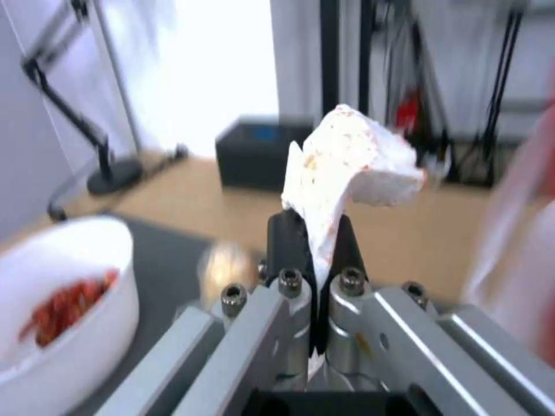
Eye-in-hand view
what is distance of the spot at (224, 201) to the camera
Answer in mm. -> Approx. 662 mm.
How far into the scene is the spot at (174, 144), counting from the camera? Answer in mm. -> Approx. 909 mm.
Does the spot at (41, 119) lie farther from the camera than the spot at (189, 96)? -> Yes.
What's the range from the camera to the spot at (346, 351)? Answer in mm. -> Approx. 92 mm.
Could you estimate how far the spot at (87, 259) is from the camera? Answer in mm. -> Approx. 448 mm.
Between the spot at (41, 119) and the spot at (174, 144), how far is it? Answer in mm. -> Approx. 567 mm.
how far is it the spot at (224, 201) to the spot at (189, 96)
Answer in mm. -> Approx. 299 mm.
